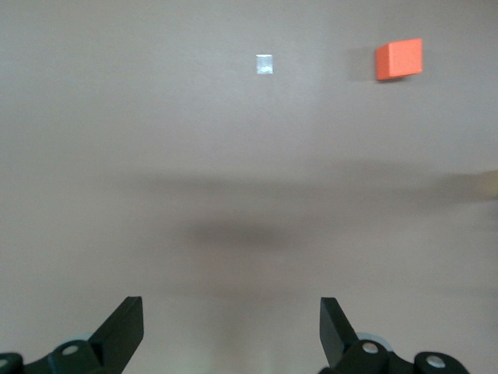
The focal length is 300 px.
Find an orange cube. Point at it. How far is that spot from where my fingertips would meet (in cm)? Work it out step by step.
Where the fingertips would meet: pixel (232, 304), depth ≈ 16.4 cm
Orange cube: pixel (398, 58), depth ≈ 45.2 cm
Forward = object depth - fingertip depth = 45.2 - 16.4 = 28.8 cm
Right of the fingertips ≈ 23.3 cm
Down from the fingertips ≈ -26.1 cm
Total distance = √(forward² + right² + down²) = √(28.8² + 23.3² + (-26.1)²) = 45.3 cm
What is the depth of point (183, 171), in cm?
52.5
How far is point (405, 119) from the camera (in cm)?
51.9
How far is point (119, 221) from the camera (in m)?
0.542
